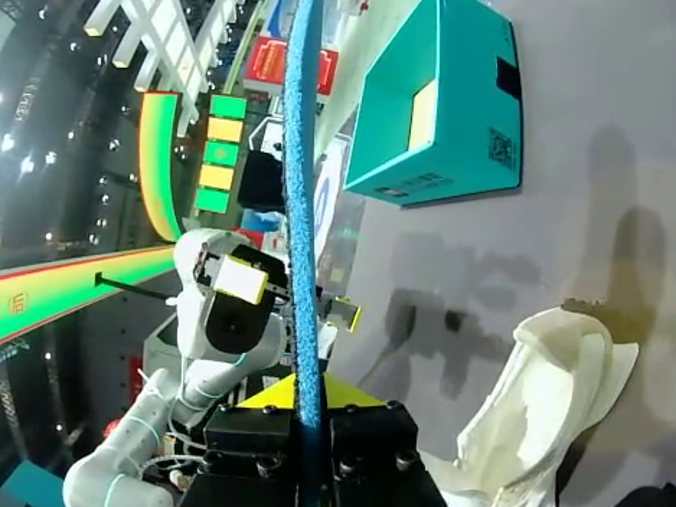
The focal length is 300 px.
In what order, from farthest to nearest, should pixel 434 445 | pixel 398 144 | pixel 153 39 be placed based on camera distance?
pixel 153 39 > pixel 398 144 > pixel 434 445

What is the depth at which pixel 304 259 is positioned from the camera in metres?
0.080

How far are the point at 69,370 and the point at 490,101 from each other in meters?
8.362

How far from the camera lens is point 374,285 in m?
0.749

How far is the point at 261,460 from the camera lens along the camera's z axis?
64 mm

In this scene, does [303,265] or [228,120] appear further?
[228,120]

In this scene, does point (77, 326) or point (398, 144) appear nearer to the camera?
point (398, 144)

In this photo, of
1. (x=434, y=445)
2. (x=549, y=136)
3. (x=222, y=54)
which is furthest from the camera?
(x=222, y=54)

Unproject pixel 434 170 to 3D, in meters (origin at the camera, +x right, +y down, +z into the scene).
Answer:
(0.128, -0.109, 0.378)

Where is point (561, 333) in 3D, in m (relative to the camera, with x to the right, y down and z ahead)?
(0.147, 0.049, 0.155)

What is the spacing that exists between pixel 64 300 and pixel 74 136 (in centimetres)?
343.3

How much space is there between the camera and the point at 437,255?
1.650 ft

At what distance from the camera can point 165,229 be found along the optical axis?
7.024 meters

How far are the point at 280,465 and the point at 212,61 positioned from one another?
355.84 inches

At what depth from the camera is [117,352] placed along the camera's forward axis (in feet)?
19.115

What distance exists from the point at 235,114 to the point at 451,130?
309.40 inches

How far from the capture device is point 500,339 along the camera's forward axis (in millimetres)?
320

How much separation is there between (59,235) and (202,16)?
6.526 meters

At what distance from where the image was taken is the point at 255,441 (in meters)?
0.068

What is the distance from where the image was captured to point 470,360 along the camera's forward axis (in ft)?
1.184

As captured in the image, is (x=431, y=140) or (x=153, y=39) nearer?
(x=431, y=140)

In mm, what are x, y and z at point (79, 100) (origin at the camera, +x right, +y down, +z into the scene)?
(-4868, -3090, 3754)

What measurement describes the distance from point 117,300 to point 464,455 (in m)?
7.938
